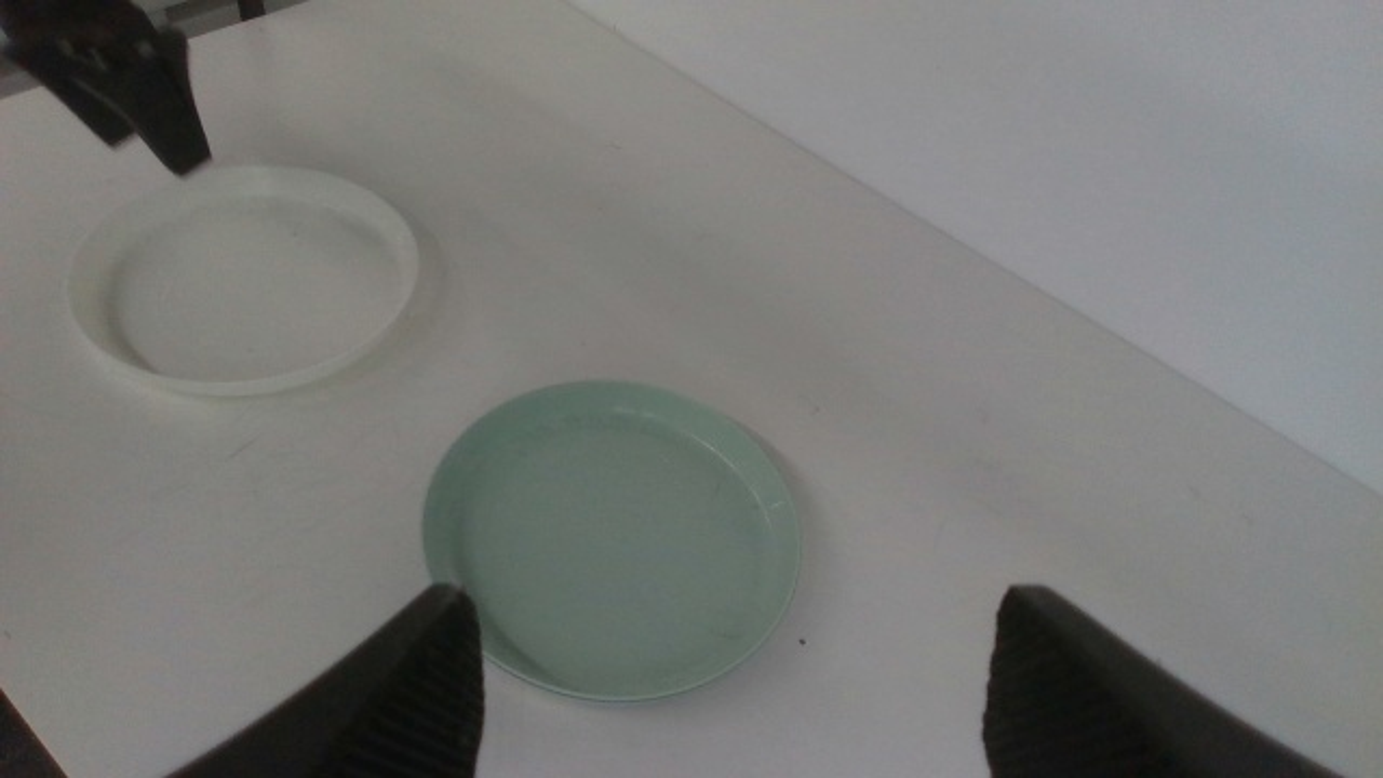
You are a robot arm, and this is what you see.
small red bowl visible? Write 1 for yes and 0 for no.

0

